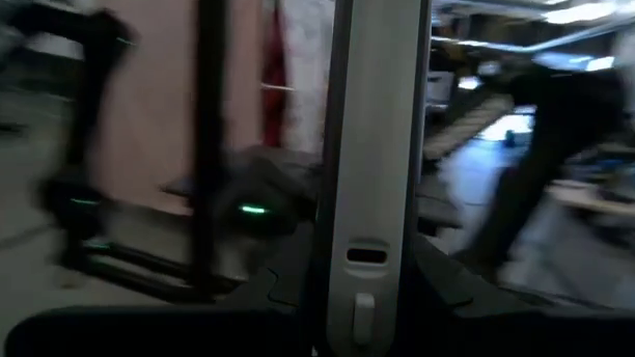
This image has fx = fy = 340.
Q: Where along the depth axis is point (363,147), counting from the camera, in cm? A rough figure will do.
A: 7
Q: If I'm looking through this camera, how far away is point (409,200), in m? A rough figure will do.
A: 0.07
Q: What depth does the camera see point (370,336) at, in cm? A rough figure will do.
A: 7
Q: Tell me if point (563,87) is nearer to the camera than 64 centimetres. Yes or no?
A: Yes.
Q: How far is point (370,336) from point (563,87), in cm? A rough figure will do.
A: 36
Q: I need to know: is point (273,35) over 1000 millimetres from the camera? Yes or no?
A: Yes.
